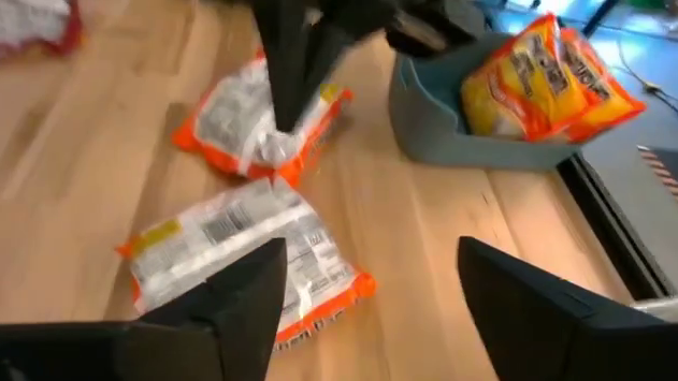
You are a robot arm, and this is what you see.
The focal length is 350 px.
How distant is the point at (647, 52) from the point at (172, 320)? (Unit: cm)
398.5
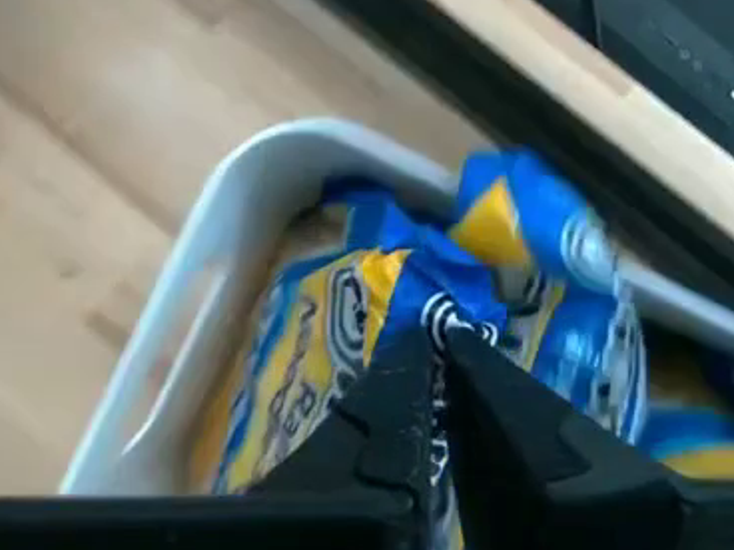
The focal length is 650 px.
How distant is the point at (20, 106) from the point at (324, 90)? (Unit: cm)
11.0
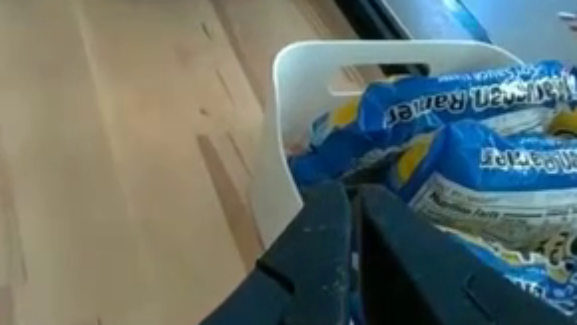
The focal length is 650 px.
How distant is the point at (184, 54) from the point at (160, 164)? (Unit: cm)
8.8
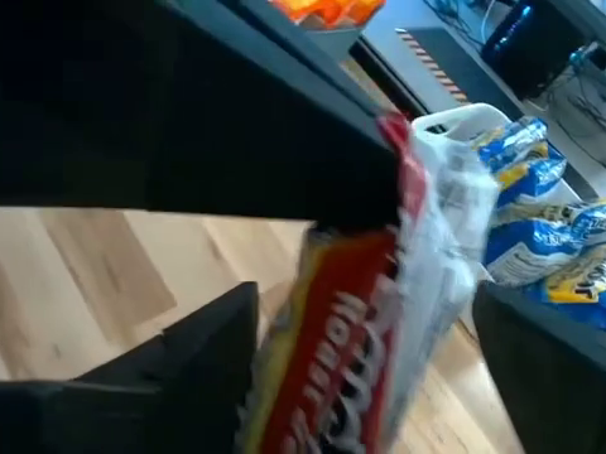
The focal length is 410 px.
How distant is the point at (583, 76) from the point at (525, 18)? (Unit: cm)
70.7
